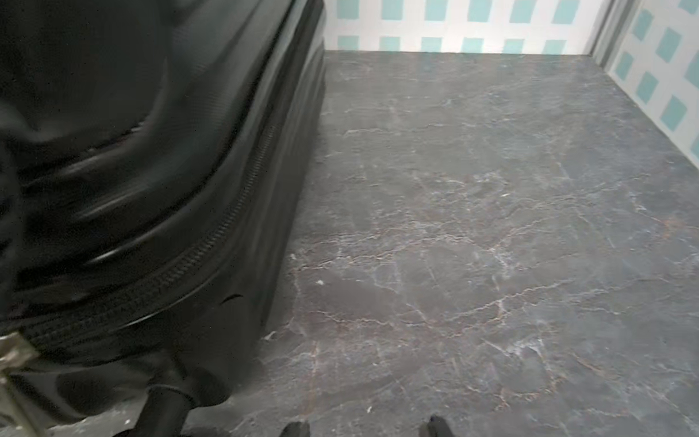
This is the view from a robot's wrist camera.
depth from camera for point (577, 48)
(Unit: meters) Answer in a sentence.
Looking through the camera, point (577, 48) is about 0.561 m away.
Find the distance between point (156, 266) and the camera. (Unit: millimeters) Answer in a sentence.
Point (156, 266) is at a depth of 123 mm.
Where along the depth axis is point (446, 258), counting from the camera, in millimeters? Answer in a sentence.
The z-distance from the camera to point (446, 258) is 284 mm.
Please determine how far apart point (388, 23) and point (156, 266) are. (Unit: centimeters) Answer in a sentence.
As the crow flies, point (388, 23) to point (156, 266) is 52.2 cm.
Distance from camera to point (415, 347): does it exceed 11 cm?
Yes.
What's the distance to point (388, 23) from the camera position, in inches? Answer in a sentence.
From where the picture was taken, point (388, 23) is about 21.8 in away.
